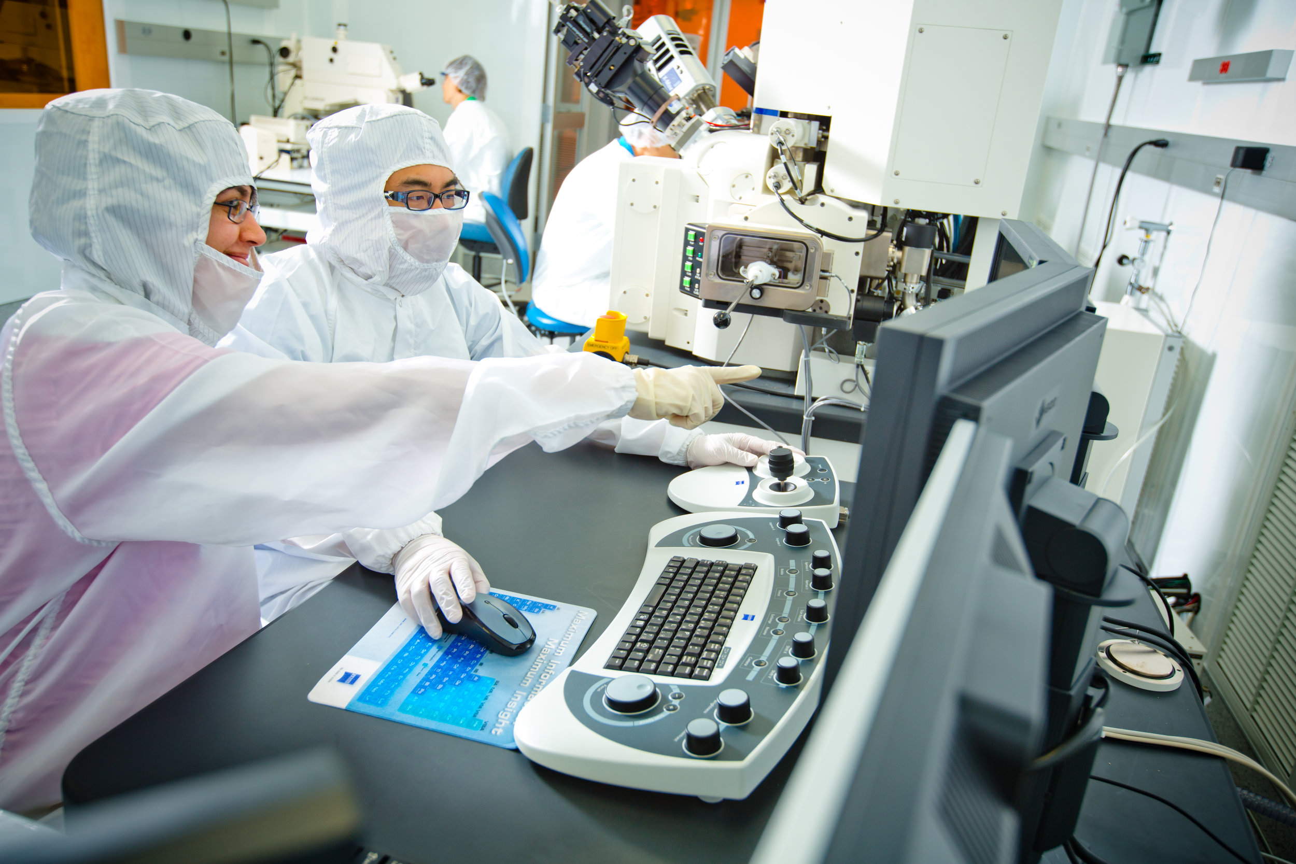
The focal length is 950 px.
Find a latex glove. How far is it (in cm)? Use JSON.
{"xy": [685, 393], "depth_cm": 114.3}
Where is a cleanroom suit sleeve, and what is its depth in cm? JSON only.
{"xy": [268, 428], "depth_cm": 86.3}
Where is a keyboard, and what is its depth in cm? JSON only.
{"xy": [698, 661], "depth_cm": 87.1}
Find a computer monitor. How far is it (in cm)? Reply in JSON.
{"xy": [973, 379], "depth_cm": 60.2}
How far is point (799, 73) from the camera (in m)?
1.607
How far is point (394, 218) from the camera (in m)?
1.547
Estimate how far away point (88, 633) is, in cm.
95.4
